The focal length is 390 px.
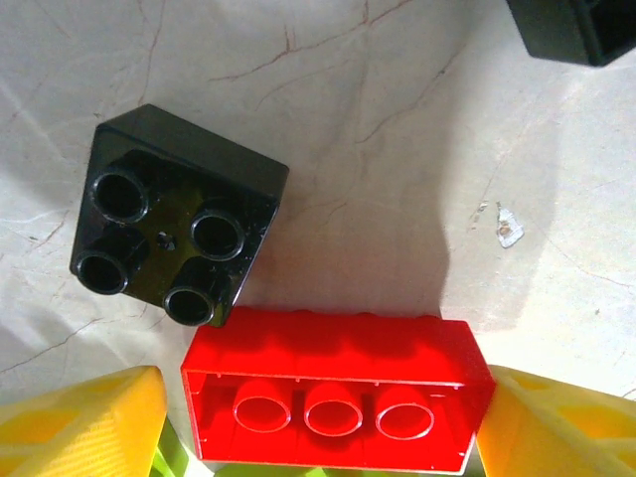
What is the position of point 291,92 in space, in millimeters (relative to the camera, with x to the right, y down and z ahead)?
(-4, -28, 75)

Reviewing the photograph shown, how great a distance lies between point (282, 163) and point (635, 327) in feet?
0.325

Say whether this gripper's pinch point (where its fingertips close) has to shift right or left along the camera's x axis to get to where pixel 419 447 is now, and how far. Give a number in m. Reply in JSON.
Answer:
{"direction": "right", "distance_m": 0.025}

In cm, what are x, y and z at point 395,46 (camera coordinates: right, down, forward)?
(1.5, -3.5, 7.0)

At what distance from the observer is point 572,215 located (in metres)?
0.085

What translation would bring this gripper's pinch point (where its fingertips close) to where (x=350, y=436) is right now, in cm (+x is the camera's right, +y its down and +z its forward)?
(0.8, 1.2, 0.1)

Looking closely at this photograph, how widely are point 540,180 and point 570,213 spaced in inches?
0.45

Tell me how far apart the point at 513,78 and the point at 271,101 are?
4.6cm

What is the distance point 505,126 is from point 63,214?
9.8 cm

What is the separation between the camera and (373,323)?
0.095 metres

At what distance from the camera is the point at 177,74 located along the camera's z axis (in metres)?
0.074

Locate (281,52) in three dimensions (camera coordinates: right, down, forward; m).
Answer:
(-0.006, -0.035, 0.072)

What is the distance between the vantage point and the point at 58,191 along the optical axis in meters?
0.086

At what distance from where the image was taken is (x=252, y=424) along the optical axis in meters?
0.089

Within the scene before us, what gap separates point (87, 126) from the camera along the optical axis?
79mm

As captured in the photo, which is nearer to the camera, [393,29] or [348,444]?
[393,29]

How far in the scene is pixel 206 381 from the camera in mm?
90

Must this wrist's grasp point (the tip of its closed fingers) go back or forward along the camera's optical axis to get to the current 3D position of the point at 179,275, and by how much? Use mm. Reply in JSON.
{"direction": "back", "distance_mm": 22}

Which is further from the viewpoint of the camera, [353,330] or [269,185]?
[353,330]

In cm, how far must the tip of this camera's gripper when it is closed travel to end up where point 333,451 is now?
1.6

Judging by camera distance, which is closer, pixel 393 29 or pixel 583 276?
pixel 393 29

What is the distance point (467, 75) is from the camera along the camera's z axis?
0.072 meters

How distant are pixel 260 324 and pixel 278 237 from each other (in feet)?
0.071

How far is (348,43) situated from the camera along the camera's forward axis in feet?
0.231
